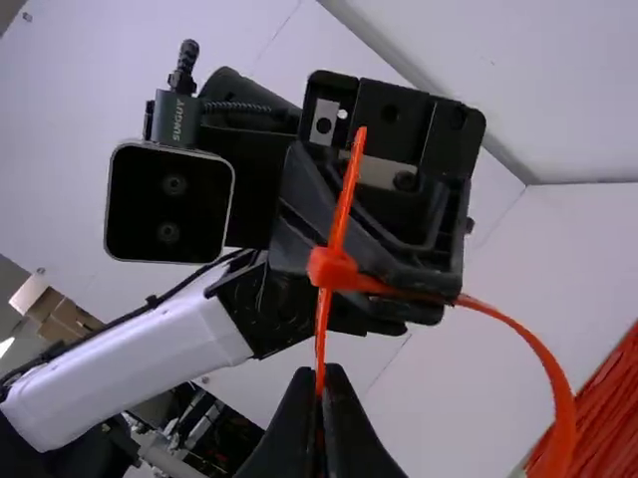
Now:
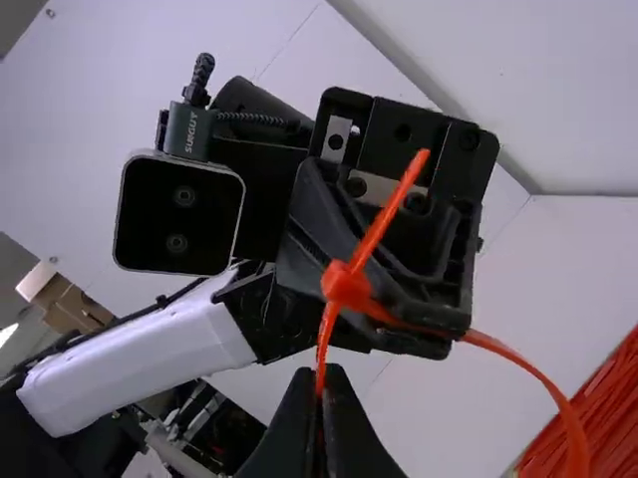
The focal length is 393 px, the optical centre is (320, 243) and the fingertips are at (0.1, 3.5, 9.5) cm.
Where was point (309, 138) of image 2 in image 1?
[297, 124]
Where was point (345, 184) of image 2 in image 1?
[335, 166]
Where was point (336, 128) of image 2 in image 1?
[324, 112]
